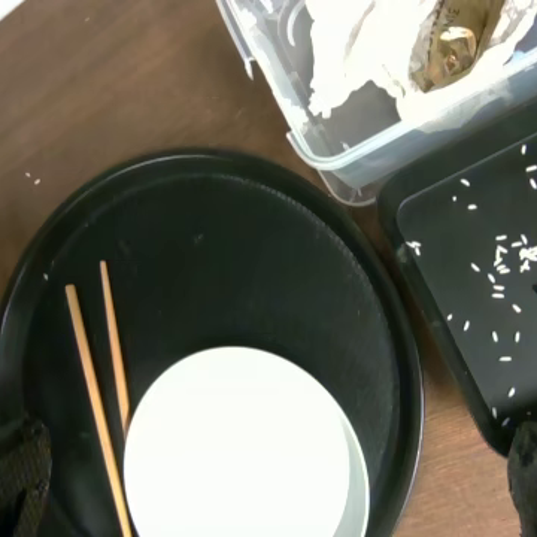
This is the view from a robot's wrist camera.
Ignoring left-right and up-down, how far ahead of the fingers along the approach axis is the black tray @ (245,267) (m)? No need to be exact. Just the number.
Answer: 0.26
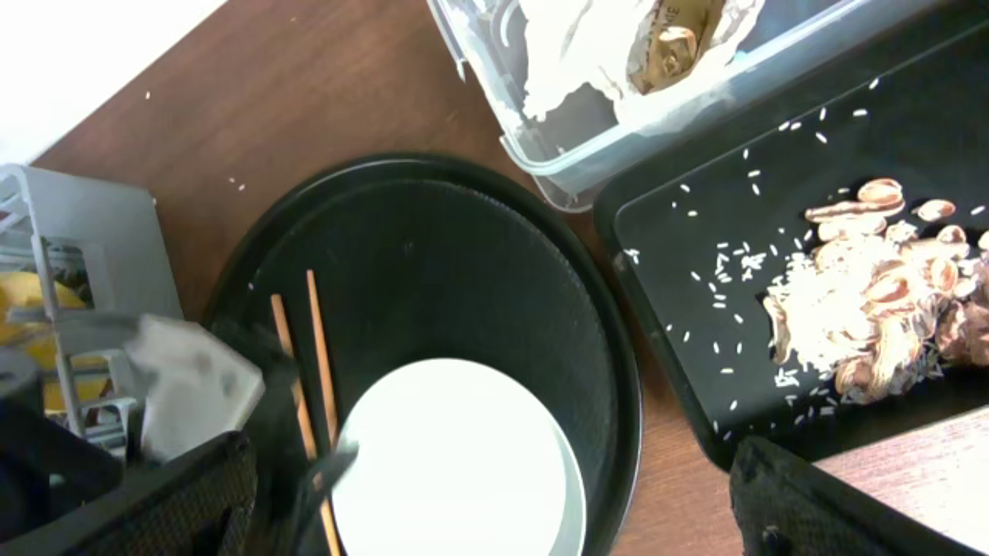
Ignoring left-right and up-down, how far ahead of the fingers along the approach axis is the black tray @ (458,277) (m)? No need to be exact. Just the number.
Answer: 0.26
